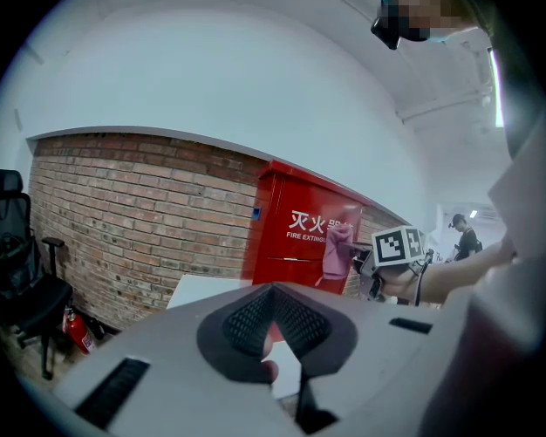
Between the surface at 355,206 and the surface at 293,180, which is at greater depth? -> surface at 355,206
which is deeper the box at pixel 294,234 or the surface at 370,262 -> box at pixel 294,234
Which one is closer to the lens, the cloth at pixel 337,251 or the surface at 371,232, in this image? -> cloth at pixel 337,251
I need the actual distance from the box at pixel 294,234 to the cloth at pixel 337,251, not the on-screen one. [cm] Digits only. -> 13.7
